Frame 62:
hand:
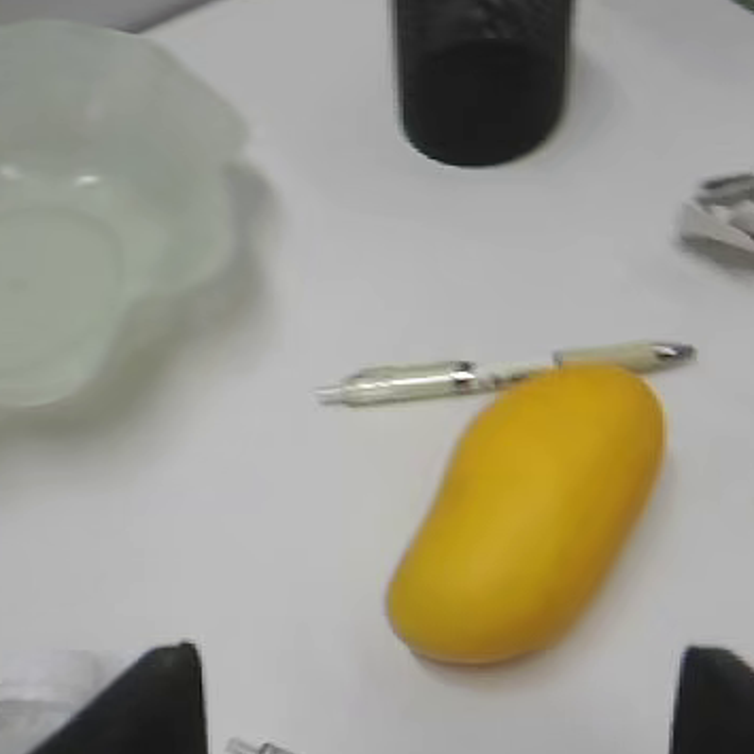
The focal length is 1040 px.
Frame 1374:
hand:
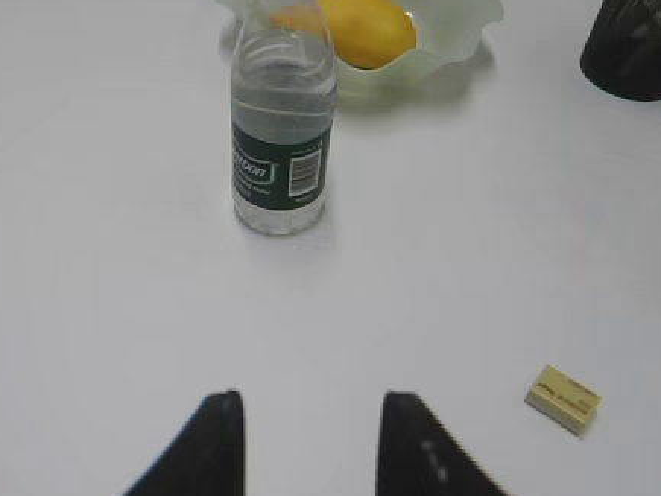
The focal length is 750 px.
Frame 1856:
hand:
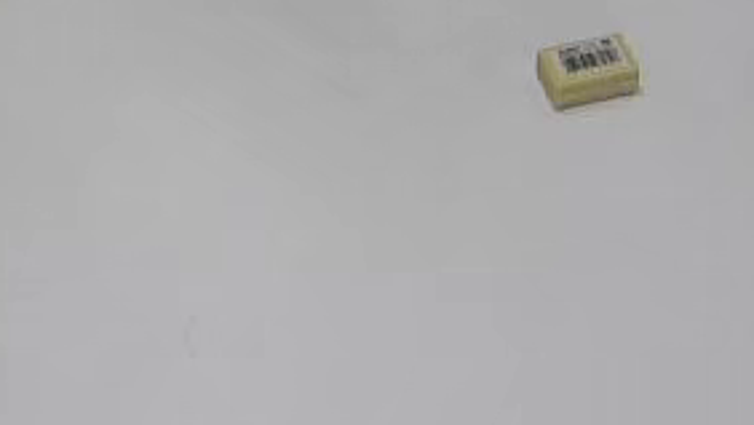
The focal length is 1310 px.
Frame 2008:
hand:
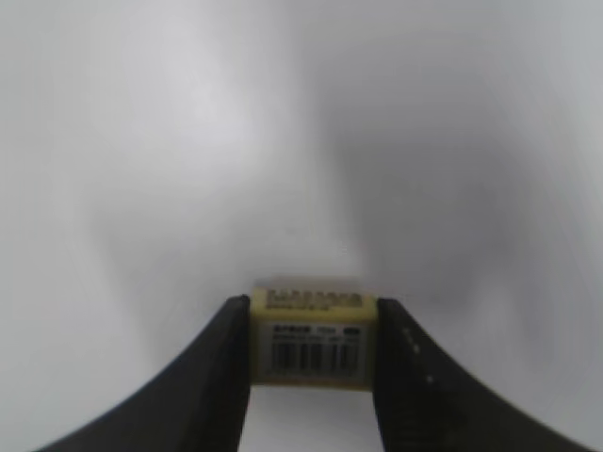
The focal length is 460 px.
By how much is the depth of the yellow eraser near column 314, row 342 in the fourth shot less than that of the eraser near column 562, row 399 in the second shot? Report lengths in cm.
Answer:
28.2
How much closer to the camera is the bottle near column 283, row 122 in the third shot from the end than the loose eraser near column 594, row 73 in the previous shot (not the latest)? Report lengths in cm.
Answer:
6.6
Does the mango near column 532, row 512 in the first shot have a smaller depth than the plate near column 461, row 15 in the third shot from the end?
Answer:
yes
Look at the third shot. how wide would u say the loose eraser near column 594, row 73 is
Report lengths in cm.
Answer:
2.4
